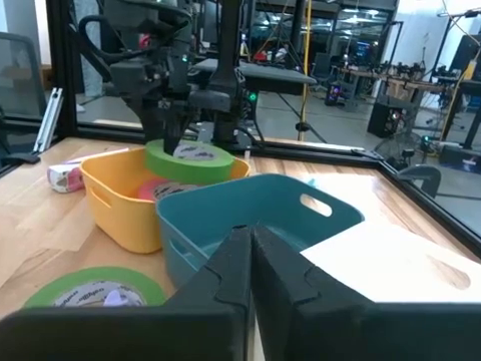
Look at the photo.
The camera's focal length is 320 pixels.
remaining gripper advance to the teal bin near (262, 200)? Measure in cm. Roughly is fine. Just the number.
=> 31
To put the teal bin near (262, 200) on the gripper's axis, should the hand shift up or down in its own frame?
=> down
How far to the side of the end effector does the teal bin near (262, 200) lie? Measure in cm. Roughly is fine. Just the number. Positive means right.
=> +4
